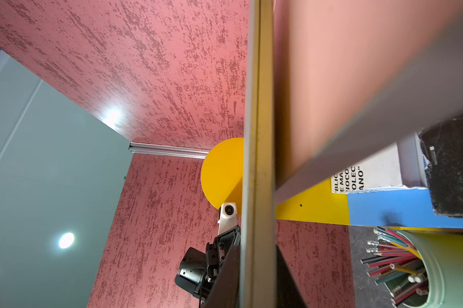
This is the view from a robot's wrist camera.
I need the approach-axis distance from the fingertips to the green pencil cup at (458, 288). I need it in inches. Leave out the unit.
3.3

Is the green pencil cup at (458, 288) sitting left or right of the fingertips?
right

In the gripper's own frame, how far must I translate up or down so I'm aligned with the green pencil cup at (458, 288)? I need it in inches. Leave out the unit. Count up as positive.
-7.2

